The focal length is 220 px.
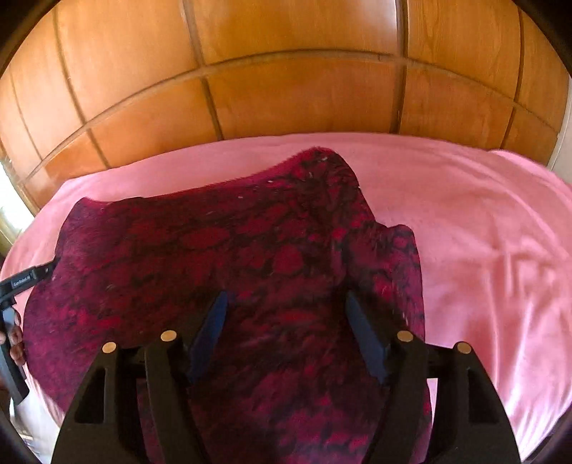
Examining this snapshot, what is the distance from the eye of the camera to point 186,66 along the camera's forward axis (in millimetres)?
314

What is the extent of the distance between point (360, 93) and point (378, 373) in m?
0.482

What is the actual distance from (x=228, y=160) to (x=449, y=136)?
527 mm

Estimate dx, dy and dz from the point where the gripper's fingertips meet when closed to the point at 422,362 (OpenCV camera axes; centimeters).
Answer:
(4.8, 0.7, -7.0)

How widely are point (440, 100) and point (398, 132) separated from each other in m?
0.145

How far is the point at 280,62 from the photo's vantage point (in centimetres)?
32.6

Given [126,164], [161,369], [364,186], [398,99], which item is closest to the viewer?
[161,369]

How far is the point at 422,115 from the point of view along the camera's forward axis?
37.3 centimetres

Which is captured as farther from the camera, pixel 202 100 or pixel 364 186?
pixel 202 100

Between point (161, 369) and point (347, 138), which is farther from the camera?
point (347, 138)

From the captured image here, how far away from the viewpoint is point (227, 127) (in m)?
0.443

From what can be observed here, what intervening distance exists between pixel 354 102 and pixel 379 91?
0.210 feet

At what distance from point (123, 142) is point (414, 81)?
74.6cm

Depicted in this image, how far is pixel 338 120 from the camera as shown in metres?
0.423

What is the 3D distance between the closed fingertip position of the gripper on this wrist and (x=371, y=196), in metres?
0.179

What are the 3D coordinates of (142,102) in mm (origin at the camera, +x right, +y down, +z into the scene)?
(-343, -331, 366)

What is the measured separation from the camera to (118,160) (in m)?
0.486

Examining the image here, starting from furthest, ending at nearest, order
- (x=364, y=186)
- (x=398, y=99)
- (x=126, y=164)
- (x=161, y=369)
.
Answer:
(x=126, y=164)
(x=398, y=99)
(x=364, y=186)
(x=161, y=369)

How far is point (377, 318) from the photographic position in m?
0.089

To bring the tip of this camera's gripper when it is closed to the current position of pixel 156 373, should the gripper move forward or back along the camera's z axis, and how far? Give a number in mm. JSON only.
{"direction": "back", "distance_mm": 75}

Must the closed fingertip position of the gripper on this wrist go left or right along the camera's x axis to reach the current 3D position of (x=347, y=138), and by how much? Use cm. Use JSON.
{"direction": "right", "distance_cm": 10.8}

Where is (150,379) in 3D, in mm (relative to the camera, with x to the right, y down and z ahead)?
(-45, 46, 51)

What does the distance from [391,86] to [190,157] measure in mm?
444

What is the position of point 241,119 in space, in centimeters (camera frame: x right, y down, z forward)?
(-9.8, -27.0, 42.8)

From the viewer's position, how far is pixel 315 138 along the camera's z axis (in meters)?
0.361

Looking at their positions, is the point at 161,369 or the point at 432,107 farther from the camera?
the point at 432,107

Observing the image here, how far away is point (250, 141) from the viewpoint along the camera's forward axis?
387mm
